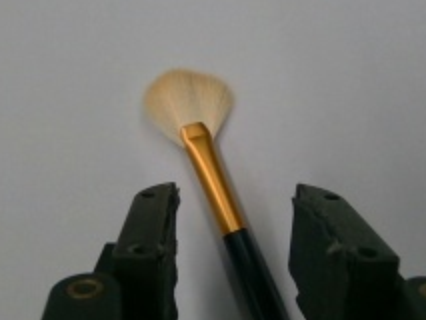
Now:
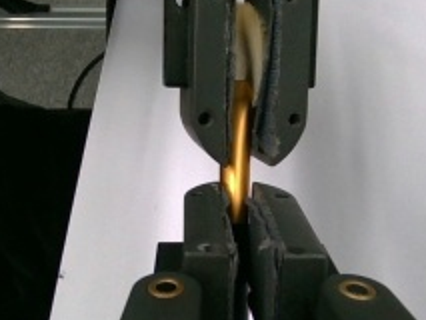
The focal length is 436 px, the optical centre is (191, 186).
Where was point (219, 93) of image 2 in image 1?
moved
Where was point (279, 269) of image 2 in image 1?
on the gripper
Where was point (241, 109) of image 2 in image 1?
moved
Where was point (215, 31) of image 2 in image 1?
moved
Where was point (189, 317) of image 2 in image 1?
on the gripper
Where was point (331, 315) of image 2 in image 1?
on the gripper
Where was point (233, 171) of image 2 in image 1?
moved
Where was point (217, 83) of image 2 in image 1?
moved
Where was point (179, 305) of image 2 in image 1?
on the gripper
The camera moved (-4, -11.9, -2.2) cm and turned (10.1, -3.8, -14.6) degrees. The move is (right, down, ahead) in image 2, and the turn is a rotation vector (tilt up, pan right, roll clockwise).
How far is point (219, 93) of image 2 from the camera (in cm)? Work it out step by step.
Match in image 1: it moved, so can't triangulate
Depth by eye ≈ 8.0 cm
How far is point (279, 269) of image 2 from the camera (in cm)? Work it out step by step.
Match in image 1: it moves with the camera, so can't triangulate
Depth by eye ≈ 7.0 cm
